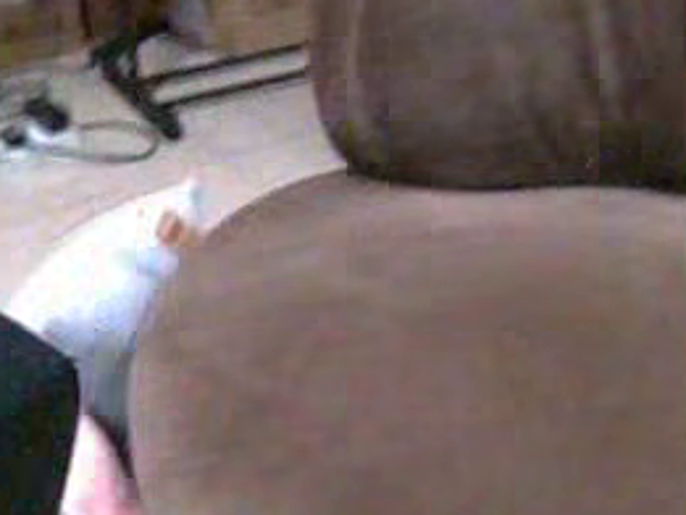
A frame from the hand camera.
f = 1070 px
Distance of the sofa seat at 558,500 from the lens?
about 19.6 inches
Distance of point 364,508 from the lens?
about 20.2 inches
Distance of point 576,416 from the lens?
about 21.5 inches
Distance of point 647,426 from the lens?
about 21.2 inches
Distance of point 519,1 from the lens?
about 31.2 inches
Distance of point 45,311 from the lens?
about 28.9 inches
